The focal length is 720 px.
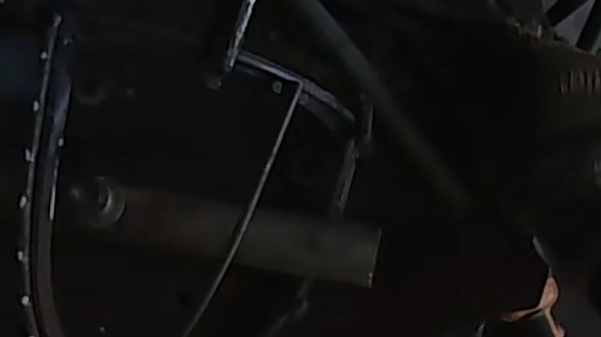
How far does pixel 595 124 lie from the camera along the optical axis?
340mm

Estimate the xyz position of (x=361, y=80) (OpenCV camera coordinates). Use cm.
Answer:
(3.5, -5.0, 41.6)

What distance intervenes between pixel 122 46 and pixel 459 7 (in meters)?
0.21

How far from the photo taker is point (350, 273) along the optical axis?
0.37 m

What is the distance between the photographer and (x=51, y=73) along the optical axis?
0.34 m

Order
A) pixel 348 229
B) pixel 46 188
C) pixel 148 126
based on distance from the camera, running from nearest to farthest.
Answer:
pixel 46 188 < pixel 348 229 < pixel 148 126

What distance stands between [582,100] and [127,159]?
0.897ft

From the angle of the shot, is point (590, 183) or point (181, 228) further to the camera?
point (181, 228)

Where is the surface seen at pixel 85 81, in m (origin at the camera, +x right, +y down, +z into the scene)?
(-0.132, -0.053, 0.458)

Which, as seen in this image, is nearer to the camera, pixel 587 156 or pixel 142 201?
pixel 587 156

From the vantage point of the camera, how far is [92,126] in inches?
18.04

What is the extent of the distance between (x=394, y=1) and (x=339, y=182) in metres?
0.12

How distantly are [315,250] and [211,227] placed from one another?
58mm

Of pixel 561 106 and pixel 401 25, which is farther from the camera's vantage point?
pixel 401 25

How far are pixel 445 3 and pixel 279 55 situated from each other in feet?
0.35

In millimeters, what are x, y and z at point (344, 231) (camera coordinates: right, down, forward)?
(23, 32, 369)

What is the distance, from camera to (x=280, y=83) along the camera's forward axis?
34.9 cm

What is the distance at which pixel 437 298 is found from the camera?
403 millimetres

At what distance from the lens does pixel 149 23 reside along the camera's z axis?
47.7cm

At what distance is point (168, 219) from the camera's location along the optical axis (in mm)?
389

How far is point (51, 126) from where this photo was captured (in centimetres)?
33.6

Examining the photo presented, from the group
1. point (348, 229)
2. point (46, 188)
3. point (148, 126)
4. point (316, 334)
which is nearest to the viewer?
point (46, 188)
